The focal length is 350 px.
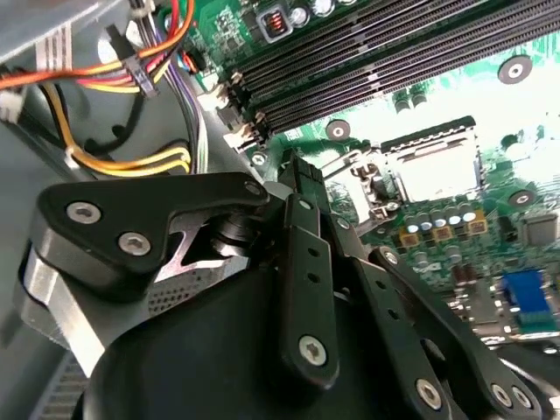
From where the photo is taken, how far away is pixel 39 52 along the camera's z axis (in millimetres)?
120

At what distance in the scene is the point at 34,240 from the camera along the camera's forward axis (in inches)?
2.68

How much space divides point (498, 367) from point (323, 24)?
12.8 centimetres

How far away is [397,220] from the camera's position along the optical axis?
0.204 m

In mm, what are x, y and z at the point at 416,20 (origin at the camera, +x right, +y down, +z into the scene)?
(51, -69, 125)

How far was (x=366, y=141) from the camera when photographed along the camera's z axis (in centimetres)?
17.0

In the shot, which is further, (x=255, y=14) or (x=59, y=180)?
(x=59, y=180)

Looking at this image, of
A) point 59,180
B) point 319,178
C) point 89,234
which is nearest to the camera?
point 89,234

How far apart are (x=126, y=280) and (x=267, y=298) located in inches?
1.21

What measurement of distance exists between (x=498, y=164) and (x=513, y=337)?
0.118 metres

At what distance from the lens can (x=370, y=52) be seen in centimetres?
14.0

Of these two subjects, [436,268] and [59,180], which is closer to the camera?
[59,180]

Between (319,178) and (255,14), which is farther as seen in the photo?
(319,178)

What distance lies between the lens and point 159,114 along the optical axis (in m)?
0.187

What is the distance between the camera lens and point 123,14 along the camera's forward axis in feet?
0.495

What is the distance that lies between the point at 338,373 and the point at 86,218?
0.192 feet

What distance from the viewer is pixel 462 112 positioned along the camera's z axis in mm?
153

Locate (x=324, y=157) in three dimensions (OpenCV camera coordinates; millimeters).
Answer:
(24, -26, 180)

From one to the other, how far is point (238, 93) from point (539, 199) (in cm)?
16.4

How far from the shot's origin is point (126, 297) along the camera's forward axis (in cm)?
7.1

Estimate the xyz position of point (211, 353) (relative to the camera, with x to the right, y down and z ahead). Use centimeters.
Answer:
(-1.2, 2.6, 6.2)

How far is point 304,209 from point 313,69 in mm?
62

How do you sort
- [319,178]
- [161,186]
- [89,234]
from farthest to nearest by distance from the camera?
[319,178], [161,186], [89,234]
